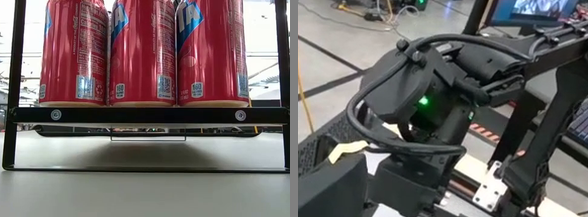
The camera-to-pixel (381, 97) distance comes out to 10.8 inches.
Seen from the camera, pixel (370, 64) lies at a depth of 121.5 inches.
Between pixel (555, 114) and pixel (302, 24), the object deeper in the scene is pixel (302, 24).
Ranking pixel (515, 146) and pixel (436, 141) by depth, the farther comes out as pixel (515, 146).
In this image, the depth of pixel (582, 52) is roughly 17.8 inches.
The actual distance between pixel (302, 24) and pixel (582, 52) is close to 134.5 inches.
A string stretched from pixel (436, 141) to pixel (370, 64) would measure 113.4 inches.
